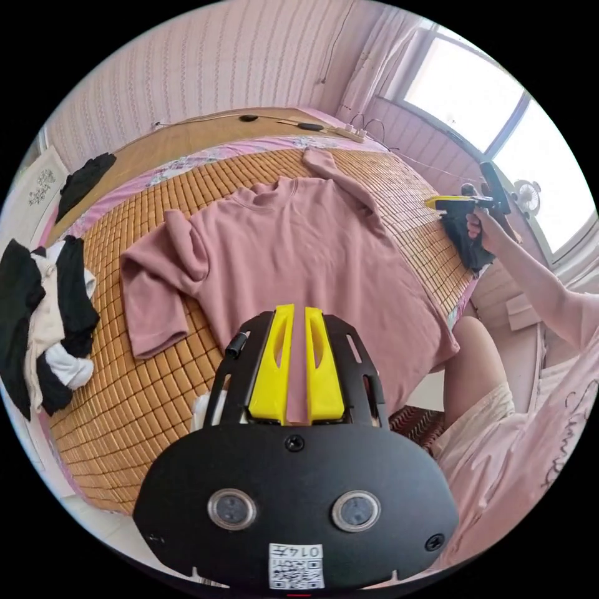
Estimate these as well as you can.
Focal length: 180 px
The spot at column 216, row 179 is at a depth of 0.400 meters.
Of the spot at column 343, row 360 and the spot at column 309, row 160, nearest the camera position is the spot at column 343, row 360.
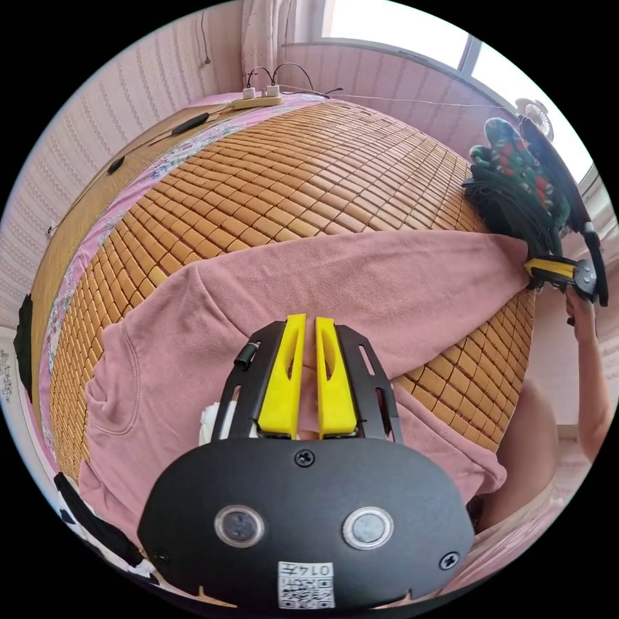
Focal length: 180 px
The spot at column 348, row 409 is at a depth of 0.067 meters.
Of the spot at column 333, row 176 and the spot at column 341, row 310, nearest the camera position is the spot at column 341, row 310.
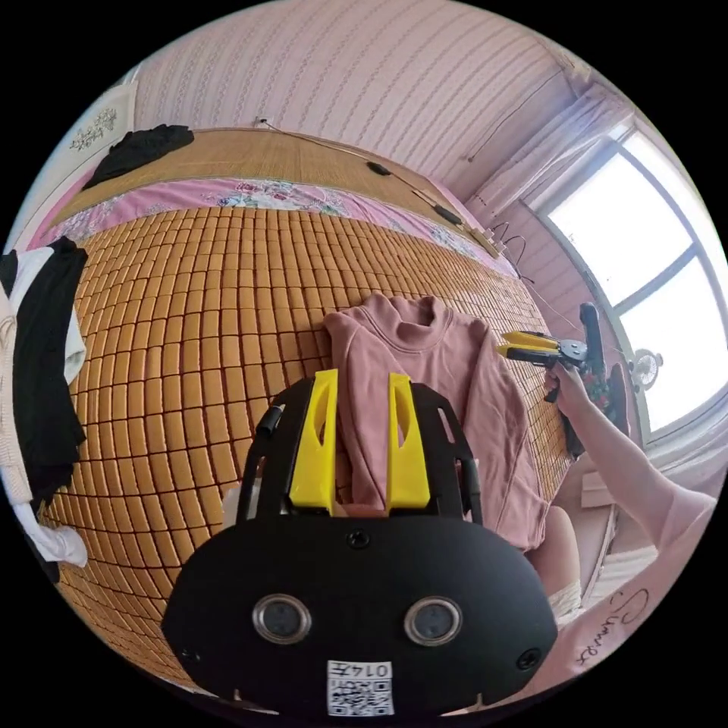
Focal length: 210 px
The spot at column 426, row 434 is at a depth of 0.083 meters.
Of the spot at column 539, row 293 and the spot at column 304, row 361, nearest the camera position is the spot at column 304, row 361.
